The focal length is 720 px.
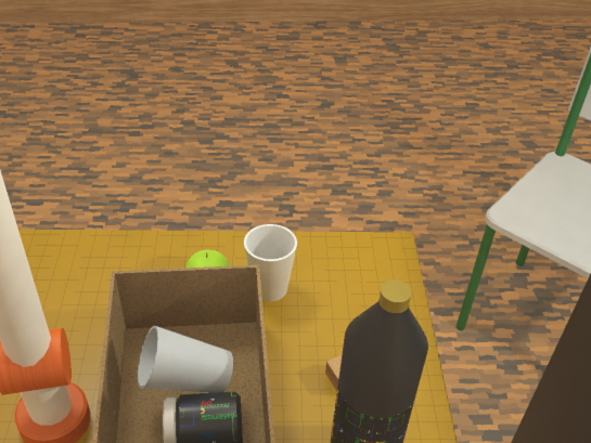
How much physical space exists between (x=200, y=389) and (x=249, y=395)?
10.3 centimetres

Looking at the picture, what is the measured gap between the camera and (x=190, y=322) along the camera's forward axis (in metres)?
1.05

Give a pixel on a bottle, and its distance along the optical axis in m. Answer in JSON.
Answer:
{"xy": [376, 388], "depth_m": 0.741}

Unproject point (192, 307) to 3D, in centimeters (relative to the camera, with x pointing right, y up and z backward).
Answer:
(-14.8, -12.3, -102.8)

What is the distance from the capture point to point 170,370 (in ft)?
2.81

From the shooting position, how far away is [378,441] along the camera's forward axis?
808mm

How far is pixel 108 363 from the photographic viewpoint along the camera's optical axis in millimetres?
884

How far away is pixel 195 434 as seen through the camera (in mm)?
850

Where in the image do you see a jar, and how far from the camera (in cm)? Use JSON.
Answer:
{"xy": [203, 425], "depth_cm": 85.2}

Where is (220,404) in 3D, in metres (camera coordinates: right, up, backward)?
(-0.091, -0.223, -0.867)

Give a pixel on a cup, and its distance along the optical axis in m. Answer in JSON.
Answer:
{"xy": [271, 247], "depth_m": 1.103}

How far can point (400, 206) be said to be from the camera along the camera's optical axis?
2.66 meters

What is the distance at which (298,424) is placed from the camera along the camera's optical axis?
3.090 feet

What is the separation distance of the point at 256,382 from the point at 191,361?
14.6cm

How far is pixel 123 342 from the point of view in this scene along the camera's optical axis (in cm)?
101.0
